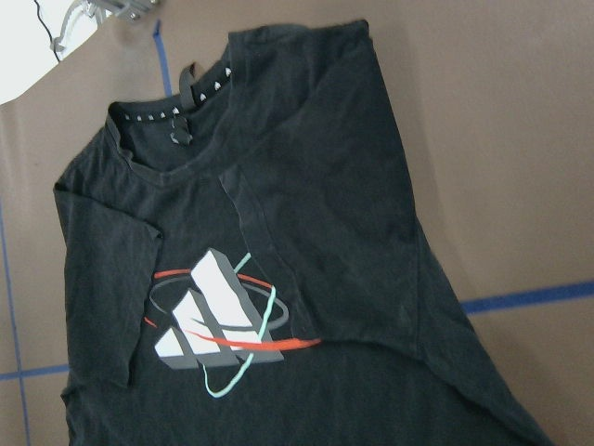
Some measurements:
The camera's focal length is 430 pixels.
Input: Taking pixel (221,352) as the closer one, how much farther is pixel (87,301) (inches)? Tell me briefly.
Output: Roughly 4 inches.
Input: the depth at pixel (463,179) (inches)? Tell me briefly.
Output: Looks like 12 inches.
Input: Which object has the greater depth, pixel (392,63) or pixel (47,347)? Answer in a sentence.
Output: Pixel (47,347) is further away.
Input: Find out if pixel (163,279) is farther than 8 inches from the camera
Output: Yep
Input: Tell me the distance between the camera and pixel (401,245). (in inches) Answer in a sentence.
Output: I'd estimate 12 inches.
